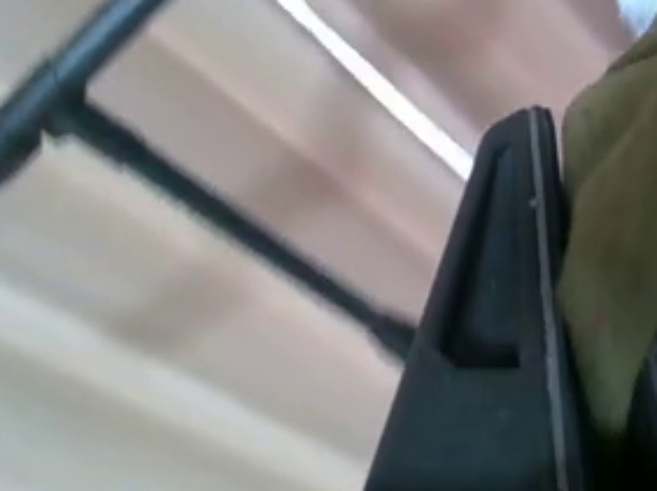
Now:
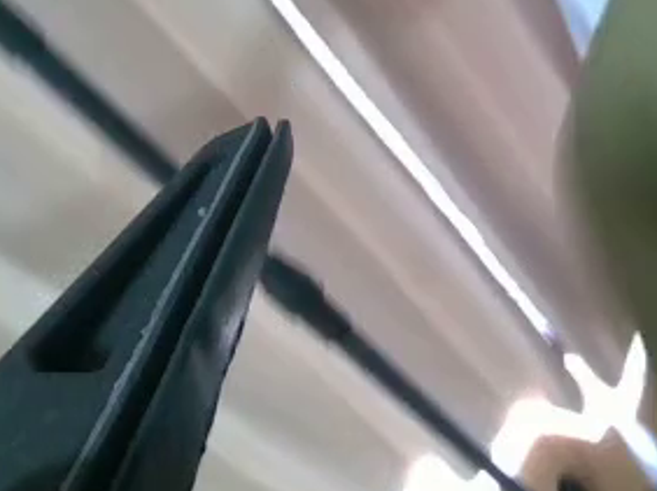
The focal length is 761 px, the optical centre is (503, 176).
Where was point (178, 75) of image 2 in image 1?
[261, 144]
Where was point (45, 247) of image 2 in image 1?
[159, 327]
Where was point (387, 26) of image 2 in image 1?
[453, 63]
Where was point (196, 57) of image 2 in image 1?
[276, 124]
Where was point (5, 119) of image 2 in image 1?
[109, 213]
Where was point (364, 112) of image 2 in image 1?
[443, 151]
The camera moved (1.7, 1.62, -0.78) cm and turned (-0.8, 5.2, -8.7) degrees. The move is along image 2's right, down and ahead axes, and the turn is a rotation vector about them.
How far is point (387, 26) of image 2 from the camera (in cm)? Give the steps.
In image 1: (453, 63)
Lens distortion: small
Without the rotation = (453, 63) rotated by (0.8, -5.2, 8.7) degrees = (402, 39)
Parallax in x = 402 - 387 = 15 px
Pixels from centre = 402 - 503 = -101 px
Depth = (focal length · move right - pixels from centre · move ahead) / parallax = (761 · 1.7 - (-101) · (-0.78)) / 15 = (1293.7 - 78.78) / 15 = 1214.92 / 15 = 81.0 cm
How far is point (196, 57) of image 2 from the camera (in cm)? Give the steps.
In image 1: (276, 124)
Lens distortion: small
Without the rotation = (276, 124) rotated by (0.8, -5.2, 8.7) degrees = (210, 71)
Parallax in x = 210 - 196 = 14 px
Pixels from centre = 210 - 503 = -293 px
Depth = (focal length · move right - pixels from centre · move ahead) / parallax = (761 · 1.7 - (-293) · (-0.78)) / 14 = (1293.7 - 228.54) / 14 = 1065.16 / 14 = 76.1 cm
